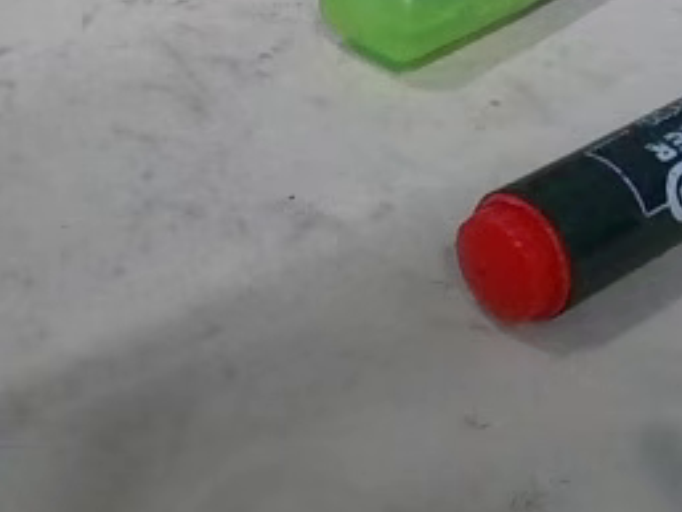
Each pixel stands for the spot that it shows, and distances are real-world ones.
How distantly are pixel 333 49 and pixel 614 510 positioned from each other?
103mm

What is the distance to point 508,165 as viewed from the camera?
162 mm

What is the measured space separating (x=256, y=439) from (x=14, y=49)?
0.346 ft

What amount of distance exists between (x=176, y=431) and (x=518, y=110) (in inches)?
3.20

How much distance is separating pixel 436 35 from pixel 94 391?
3.50 inches

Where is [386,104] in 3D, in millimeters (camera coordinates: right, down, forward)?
(7, -24, 176)

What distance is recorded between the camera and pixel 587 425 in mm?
125

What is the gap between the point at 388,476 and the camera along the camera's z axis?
11.9cm

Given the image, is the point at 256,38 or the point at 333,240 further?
the point at 256,38

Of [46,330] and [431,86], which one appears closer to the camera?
[46,330]

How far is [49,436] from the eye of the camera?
12.3cm

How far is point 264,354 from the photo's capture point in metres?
0.134

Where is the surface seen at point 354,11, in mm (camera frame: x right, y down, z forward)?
(2, -42, 185)

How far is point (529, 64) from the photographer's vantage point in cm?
18.3

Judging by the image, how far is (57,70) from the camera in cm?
18.7

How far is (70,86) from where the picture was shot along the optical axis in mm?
183

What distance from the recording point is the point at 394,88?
0.589 feet

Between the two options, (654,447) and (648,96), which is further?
(648,96)

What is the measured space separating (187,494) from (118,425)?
0.046 ft

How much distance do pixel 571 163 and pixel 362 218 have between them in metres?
0.032

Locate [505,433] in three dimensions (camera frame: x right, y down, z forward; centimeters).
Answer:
(1.9, 2.1, 12.4)
